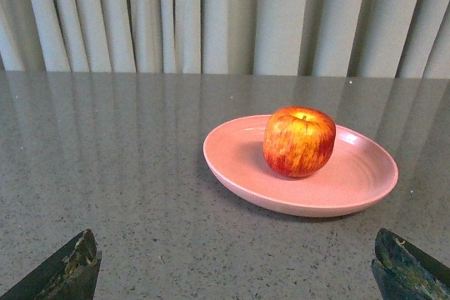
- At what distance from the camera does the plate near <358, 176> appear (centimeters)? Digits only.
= 34.9
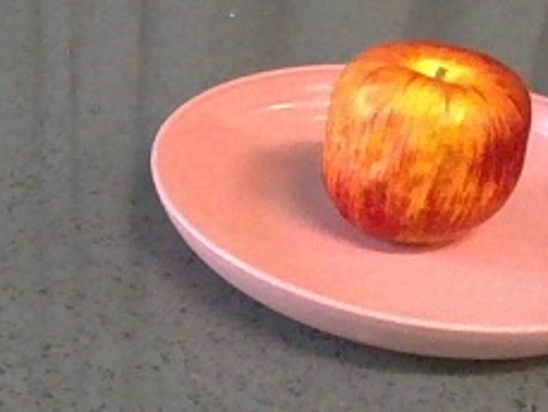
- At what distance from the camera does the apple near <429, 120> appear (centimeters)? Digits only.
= 30.6
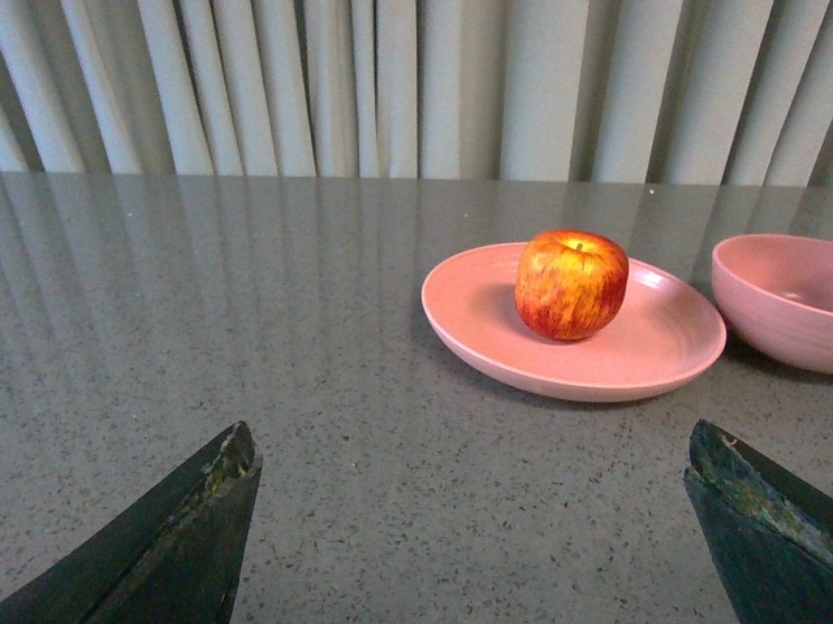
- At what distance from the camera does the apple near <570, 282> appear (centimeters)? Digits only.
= 30.6
